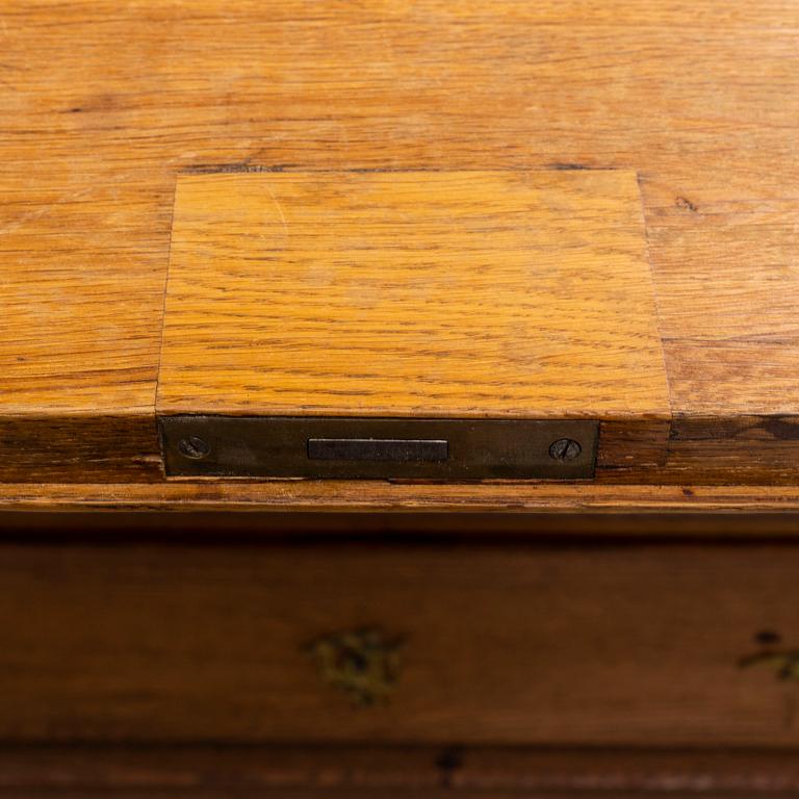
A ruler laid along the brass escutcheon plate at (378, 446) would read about 0.073 m.
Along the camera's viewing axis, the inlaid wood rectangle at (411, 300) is 0.262 m out.
